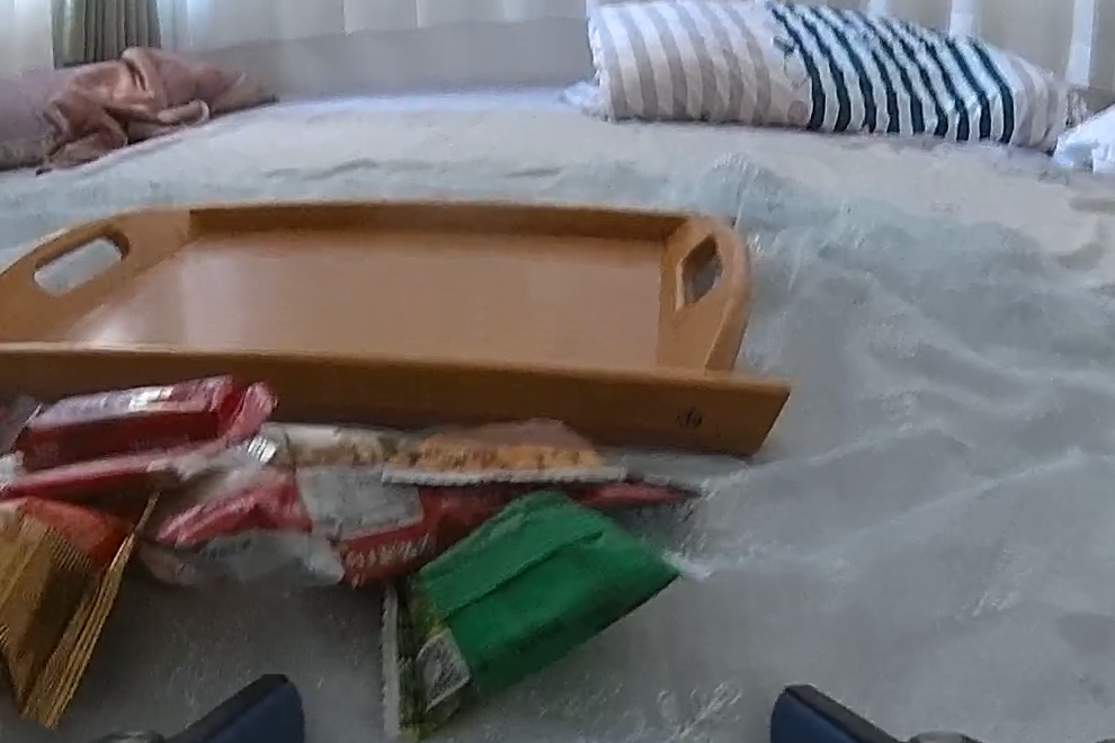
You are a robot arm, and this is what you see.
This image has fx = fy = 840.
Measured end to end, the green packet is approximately 6.0 cm.
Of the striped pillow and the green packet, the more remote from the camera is the striped pillow.
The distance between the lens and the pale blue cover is 25.1 cm.
